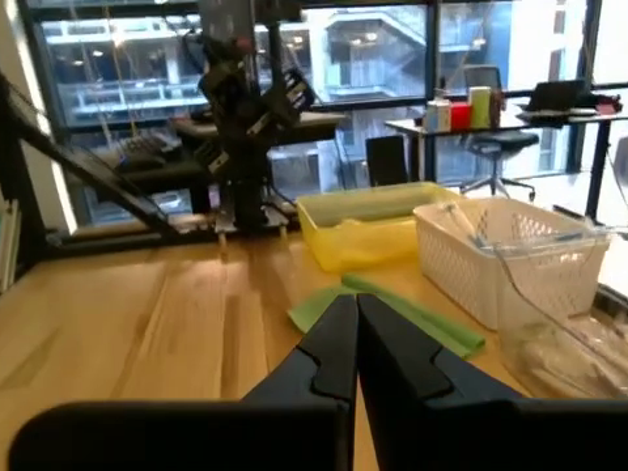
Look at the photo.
Relative to the spot at 603,138, the spot at 419,94 is further back by 3 ft.
Measured from the camera, the farther of the spot at 329,29 and the spot at 560,84 is the spot at 329,29.
The camera depth at the spot at 313,162 is 12 ft.
In this image, the spot at 421,96 is behind the spot at 387,280 by roughly 10 ft.
The spot at 313,162 and the spot at 329,29 are 4 ft apart.
